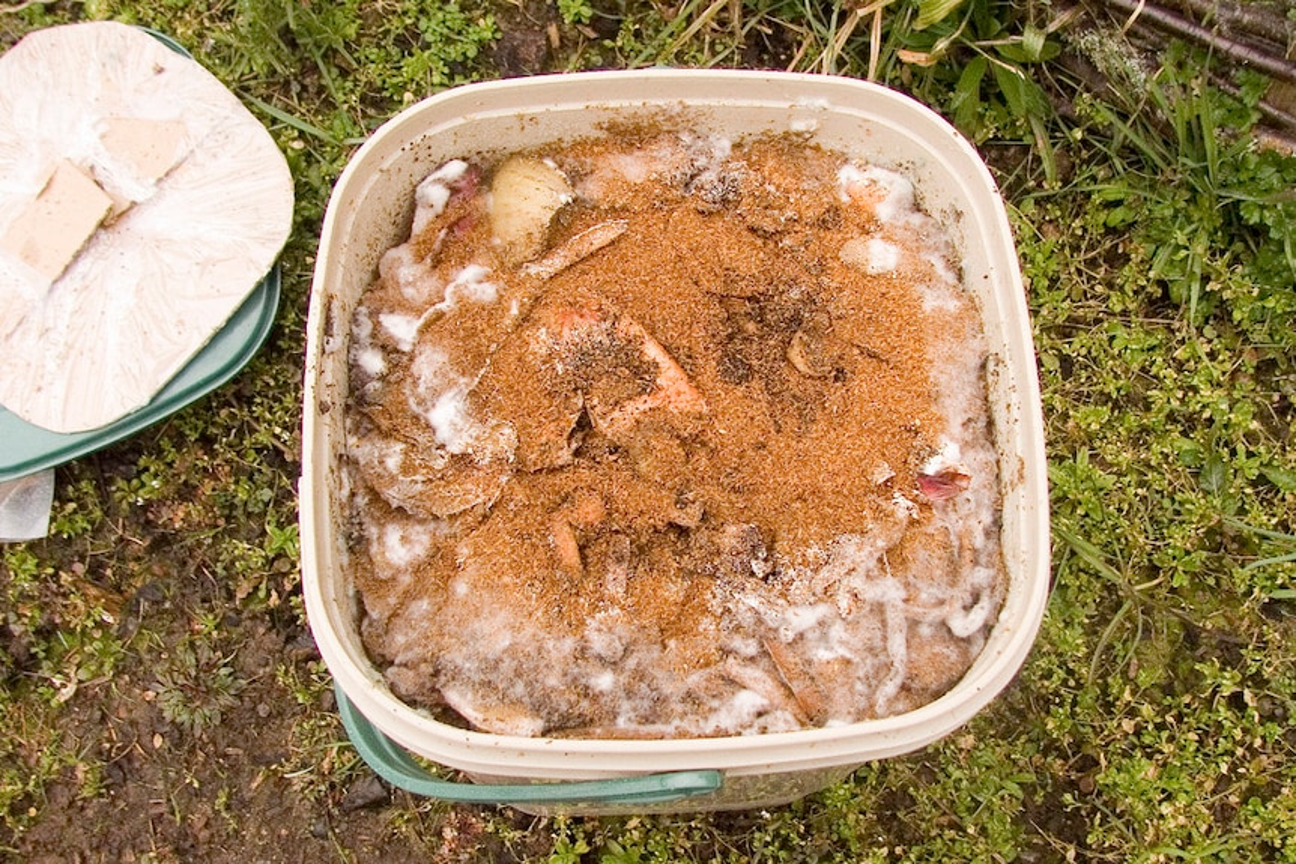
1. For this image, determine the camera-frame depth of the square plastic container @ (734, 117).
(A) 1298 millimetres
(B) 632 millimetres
B
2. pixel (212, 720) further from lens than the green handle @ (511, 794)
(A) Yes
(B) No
A
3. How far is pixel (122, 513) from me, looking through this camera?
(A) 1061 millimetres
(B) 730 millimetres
B
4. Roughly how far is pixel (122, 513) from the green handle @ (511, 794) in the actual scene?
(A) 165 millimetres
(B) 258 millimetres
B
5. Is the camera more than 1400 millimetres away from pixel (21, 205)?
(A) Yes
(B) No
B
